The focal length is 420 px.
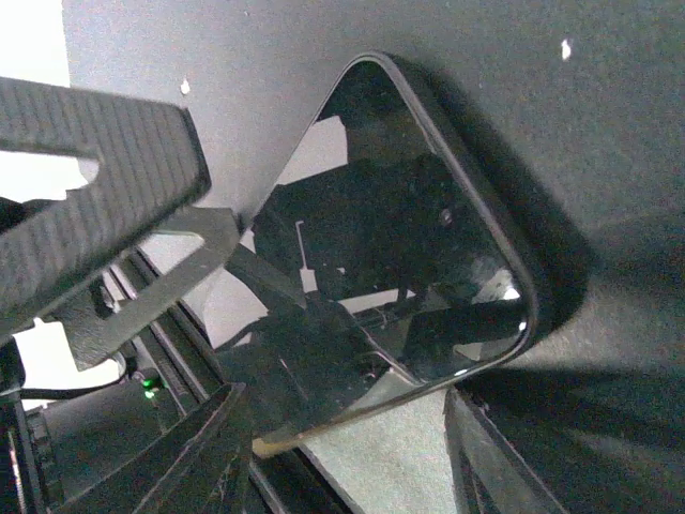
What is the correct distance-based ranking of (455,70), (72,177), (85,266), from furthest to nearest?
1. (72,177)
2. (455,70)
3. (85,266)

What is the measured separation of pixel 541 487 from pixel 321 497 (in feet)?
0.40

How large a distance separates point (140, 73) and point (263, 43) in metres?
0.12

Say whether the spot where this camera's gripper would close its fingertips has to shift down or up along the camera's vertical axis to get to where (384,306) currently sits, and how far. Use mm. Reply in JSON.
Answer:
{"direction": "up", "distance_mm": 22}

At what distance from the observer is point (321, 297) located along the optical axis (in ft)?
0.37

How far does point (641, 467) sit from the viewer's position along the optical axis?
7.0 cm

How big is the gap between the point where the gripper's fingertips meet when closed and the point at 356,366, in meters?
0.01

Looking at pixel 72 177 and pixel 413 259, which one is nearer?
pixel 413 259

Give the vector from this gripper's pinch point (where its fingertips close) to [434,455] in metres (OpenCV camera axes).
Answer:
(0.022, 0.017, 0.010)

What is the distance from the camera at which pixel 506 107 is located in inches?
3.05

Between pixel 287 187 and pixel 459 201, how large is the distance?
54mm

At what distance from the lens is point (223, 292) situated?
0.533 feet

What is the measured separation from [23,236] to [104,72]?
263 mm

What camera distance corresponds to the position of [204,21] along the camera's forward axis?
158 millimetres

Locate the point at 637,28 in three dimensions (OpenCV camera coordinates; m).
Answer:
(0.044, -0.034, 0.061)

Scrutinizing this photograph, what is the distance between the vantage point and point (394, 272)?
9.3cm

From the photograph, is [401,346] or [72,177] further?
[72,177]

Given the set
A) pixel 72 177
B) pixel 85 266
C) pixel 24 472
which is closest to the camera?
pixel 85 266

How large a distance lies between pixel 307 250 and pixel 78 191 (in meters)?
0.06

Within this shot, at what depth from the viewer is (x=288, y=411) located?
13.9cm

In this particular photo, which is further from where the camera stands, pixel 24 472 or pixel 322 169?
pixel 24 472

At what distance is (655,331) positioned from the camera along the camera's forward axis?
0.215 feet

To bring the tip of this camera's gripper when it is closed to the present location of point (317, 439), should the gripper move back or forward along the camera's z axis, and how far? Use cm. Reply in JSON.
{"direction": "forward", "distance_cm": 5.2}

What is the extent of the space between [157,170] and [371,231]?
0.156ft

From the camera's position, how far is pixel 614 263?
68mm

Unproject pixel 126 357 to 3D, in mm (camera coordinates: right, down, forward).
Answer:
(-147, 69, 290)

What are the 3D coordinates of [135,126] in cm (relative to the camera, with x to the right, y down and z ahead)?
(-3.2, -2.1, 6.5)
